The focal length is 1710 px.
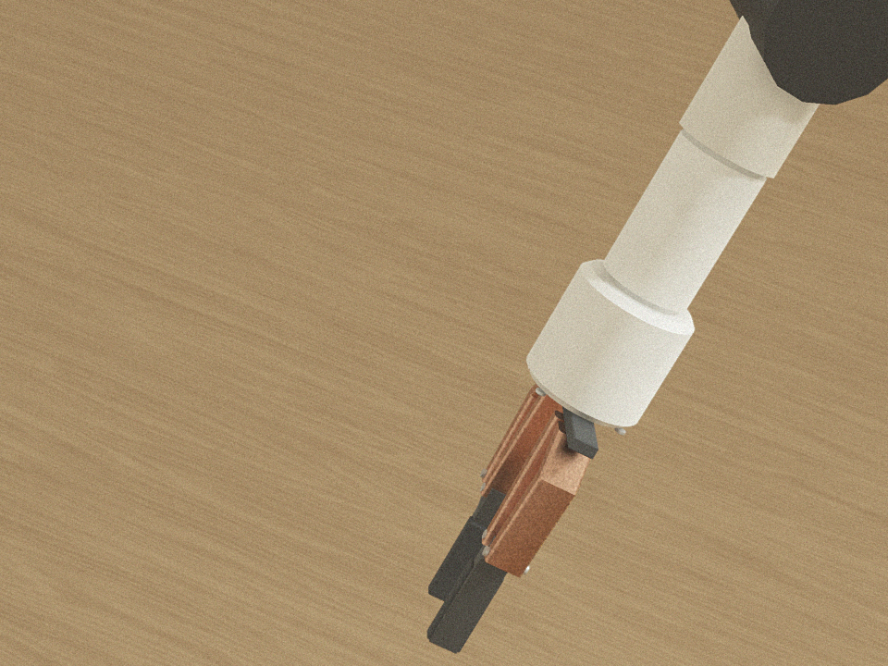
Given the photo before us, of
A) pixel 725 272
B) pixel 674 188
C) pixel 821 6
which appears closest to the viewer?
pixel 821 6

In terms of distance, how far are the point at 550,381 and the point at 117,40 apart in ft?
11.813

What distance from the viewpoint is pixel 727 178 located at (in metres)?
0.707

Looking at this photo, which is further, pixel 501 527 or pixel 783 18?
pixel 501 527

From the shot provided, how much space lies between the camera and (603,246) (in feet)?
11.995

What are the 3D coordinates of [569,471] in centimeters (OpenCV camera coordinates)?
(5.3, 5.9, 73.1)

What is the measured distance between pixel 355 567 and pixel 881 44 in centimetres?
210.7

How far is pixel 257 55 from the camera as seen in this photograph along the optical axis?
13.778 feet

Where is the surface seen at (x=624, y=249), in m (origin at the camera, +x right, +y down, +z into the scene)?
(0.077, -0.036, 0.730)

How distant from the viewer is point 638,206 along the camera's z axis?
2.400 ft

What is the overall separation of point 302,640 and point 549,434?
6.139ft

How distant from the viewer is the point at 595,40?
179.72 inches

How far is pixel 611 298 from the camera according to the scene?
2.377ft

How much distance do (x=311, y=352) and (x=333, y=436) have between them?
25.1 centimetres

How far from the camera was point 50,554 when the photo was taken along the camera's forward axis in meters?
2.633

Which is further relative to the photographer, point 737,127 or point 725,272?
point 725,272

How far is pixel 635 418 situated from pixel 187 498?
6.921 feet

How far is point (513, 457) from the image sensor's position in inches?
31.39

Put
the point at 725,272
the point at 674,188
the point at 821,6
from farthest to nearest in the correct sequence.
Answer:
the point at 725,272 > the point at 674,188 > the point at 821,6

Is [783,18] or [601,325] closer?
[783,18]

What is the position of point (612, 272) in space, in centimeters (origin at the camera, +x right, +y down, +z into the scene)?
(7.2, -2.6, 73.3)

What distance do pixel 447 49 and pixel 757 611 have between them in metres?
2.073

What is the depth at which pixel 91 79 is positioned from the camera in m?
3.975
